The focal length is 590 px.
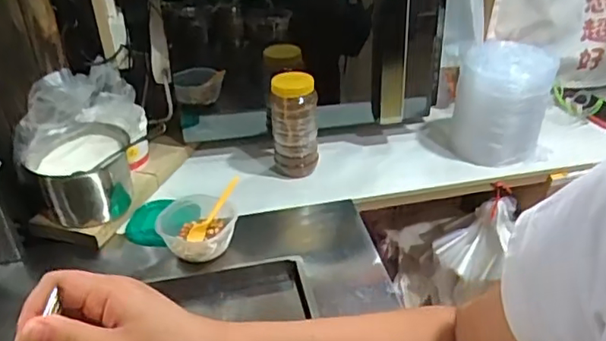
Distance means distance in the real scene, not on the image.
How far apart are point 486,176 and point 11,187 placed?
0.82 metres

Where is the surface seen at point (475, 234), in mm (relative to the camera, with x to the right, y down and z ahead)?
(317, 118, 1086)

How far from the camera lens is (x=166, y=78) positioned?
1.05 meters

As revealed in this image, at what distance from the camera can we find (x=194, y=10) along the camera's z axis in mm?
1804

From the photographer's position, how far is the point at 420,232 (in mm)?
1266

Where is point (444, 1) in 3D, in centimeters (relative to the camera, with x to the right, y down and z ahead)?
(26.3, -31.3, 111.8)

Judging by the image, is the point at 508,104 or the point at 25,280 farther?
the point at 508,104

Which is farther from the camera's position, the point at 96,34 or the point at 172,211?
the point at 96,34

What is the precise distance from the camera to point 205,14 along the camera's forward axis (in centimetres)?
174.9

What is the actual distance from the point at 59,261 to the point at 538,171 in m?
0.83

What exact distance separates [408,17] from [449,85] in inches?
10.76

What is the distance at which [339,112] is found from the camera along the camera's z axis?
1.21m

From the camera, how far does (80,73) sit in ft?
3.22

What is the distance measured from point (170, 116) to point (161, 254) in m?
0.31

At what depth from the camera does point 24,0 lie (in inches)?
34.37

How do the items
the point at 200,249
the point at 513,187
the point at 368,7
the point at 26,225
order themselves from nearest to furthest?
the point at 200,249 → the point at 26,225 → the point at 513,187 → the point at 368,7

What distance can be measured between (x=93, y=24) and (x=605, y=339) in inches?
39.20

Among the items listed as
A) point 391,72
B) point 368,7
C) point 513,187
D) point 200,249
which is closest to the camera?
point 200,249

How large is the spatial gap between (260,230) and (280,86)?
0.24 metres

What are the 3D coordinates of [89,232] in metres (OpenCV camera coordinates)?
(-0.336, 0.097, 0.910)

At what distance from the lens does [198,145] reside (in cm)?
111.5

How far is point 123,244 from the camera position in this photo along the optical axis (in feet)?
2.97

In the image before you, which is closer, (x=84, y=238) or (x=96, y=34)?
(x=84, y=238)
